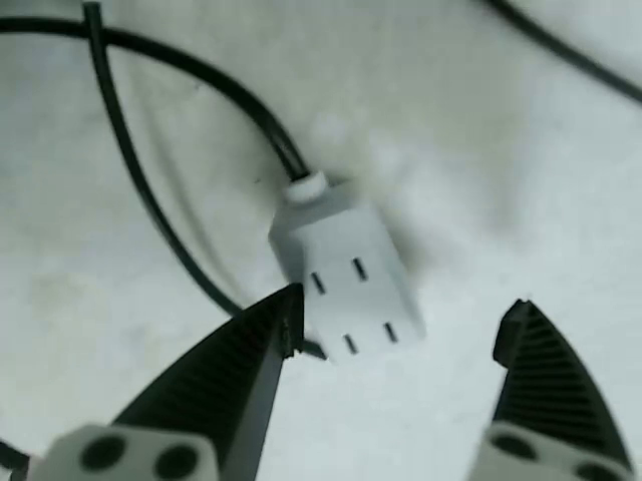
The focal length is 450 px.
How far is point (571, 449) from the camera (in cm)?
7.3
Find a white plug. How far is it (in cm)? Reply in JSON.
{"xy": [331, 241], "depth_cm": 11.7}
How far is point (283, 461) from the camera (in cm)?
18.8
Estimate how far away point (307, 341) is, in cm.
15.4
